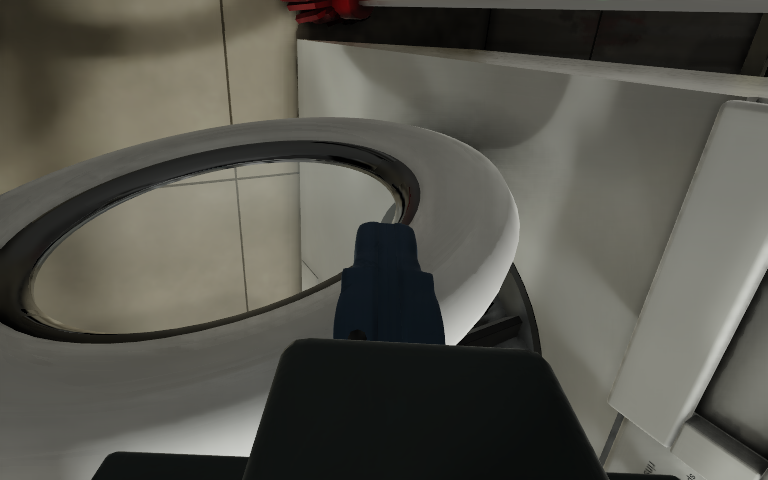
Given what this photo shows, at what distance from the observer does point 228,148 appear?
47.8cm

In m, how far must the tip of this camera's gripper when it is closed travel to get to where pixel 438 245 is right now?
0.088

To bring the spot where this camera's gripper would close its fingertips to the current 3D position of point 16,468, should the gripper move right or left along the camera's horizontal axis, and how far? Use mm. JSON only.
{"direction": "left", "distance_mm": 133}

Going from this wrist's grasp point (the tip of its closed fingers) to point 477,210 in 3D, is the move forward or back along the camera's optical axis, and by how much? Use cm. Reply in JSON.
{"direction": "forward", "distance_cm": 11.2}

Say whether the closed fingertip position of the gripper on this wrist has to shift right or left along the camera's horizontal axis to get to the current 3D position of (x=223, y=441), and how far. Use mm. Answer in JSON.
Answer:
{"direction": "left", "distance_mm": 61}

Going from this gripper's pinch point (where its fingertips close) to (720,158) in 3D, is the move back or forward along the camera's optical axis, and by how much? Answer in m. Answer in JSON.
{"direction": "forward", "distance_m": 0.052}

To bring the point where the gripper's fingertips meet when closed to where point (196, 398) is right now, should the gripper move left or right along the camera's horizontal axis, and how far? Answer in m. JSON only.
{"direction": "left", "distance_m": 0.073}

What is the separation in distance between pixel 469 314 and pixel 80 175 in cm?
40.4

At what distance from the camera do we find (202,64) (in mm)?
719

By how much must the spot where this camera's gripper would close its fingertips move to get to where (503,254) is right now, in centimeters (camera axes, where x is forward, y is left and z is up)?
(8.3, -6.9, -0.8)

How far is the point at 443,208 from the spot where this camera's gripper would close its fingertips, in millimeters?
133

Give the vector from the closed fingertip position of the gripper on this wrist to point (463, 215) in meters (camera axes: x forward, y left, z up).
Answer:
(0.111, -0.051, 0.017)

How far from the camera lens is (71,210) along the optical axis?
1.233ft

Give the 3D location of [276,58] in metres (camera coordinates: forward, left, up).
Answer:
(0.775, 0.193, 0.326)

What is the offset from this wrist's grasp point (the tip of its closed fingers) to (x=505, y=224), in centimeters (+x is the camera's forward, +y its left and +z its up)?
(10.0, -7.5, 1.1)

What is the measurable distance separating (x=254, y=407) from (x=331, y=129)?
0.367m

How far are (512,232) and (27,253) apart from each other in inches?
13.70

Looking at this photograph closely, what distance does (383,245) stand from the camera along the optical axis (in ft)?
0.481

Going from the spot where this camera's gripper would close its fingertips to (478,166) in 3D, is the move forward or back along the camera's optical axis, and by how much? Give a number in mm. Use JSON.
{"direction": "forward", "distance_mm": 172}

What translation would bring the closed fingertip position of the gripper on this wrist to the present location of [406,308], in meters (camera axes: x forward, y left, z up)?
(-0.057, -0.006, -0.017)
